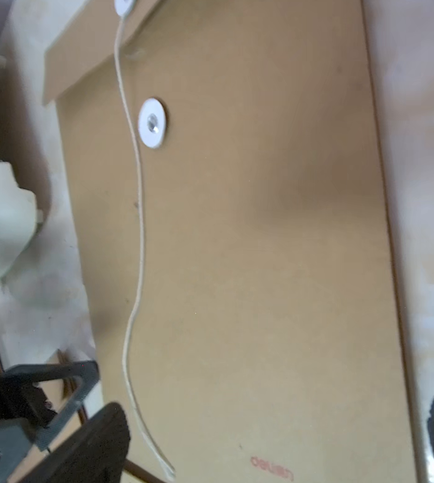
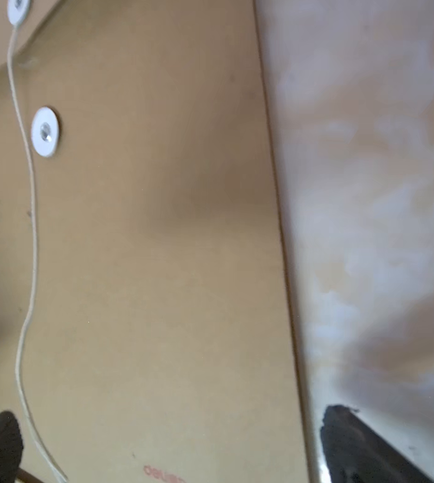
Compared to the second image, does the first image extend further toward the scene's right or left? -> left
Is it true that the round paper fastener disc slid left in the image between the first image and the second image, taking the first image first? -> yes
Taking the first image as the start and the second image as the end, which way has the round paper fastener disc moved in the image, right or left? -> left
